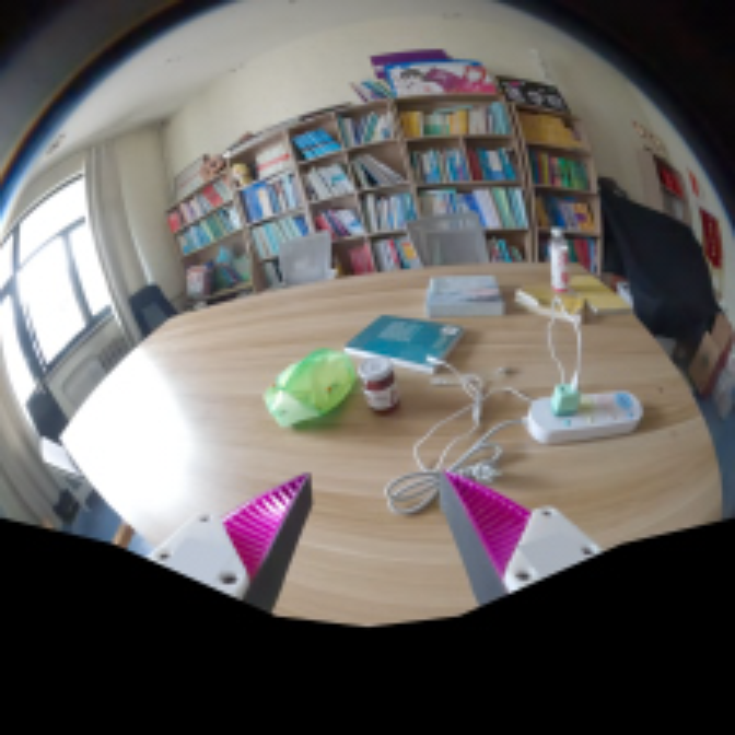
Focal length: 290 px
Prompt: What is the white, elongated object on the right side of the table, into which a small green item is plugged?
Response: A power strip

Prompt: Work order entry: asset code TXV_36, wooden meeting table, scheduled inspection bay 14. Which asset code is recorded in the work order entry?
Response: The recorded asset code is TXV_36.

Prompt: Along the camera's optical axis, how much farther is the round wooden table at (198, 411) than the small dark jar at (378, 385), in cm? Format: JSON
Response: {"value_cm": 17.0}

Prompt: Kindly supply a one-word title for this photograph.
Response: Library

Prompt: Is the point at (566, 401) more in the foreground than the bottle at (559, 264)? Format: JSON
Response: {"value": true}

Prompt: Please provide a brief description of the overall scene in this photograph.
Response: A wide-angle view shows a room with a wooden table in front of shelves filled with books, with a window on the left. Several items rest on the table, including books, a jar, a crumpled green plastic item and a power strip with white cables. Two gripper fingers with magenta inner surfaces extend into view from below.

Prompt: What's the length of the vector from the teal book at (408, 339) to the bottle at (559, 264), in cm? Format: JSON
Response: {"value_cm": 51.0}

